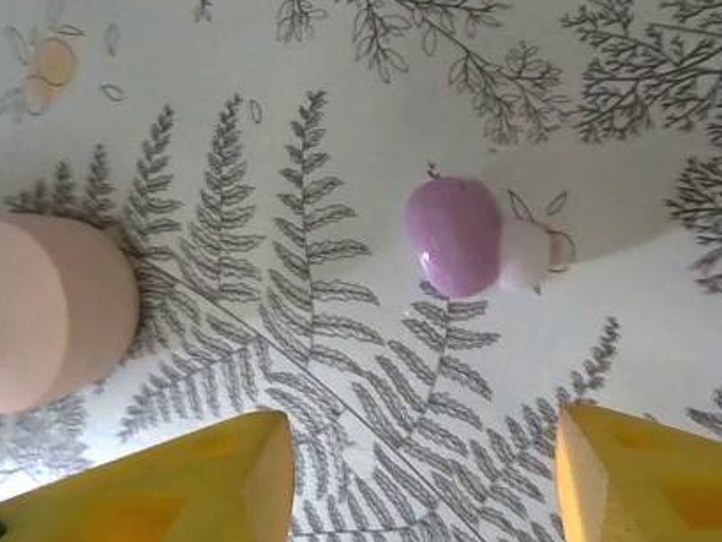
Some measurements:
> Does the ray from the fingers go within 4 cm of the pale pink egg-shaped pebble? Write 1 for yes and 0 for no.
0
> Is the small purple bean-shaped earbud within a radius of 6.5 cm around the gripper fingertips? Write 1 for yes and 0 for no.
1
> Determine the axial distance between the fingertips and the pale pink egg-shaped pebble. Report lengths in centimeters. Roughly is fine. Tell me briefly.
Roughly 4 cm.
